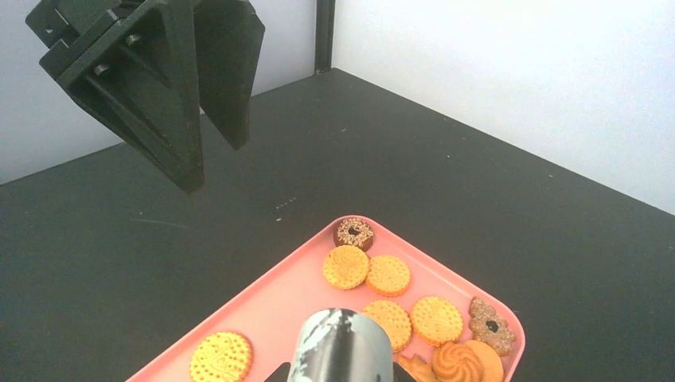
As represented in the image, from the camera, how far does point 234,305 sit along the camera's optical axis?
0.317 m

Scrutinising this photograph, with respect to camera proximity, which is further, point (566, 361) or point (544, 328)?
point (544, 328)

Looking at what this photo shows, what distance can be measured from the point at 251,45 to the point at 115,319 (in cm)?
26.7

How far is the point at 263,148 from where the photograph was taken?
1.730ft

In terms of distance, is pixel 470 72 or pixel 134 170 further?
pixel 470 72

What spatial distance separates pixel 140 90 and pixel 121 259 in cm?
26.7

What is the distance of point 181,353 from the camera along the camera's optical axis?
11.22 inches

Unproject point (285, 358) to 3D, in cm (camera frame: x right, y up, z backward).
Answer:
(-4.1, -14.0, -28.9)

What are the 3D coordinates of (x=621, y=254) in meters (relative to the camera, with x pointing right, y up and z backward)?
(0.342, -0.074, -0.405)

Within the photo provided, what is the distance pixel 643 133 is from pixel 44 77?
32.41 inches

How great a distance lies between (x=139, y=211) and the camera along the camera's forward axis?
410 millimetres

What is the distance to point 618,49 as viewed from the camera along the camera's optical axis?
1.477 ft

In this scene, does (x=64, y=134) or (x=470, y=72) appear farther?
(x=470, y=72)

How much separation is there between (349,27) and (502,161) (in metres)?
0.434

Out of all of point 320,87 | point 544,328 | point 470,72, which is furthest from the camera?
point 320,87

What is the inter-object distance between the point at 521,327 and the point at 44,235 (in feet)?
1.629

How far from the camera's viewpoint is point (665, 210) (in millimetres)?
493

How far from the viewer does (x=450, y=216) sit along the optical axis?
43.8 centimetres

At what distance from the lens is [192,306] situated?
322mm

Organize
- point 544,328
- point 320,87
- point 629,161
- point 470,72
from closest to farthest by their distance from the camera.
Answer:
point 544,328, point 629,161, point 470,72, point 320,87

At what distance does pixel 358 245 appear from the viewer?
36.9 cm

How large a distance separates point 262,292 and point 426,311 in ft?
0.514

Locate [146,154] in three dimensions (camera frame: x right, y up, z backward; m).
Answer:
(-0.094, 0.019, -0.173)
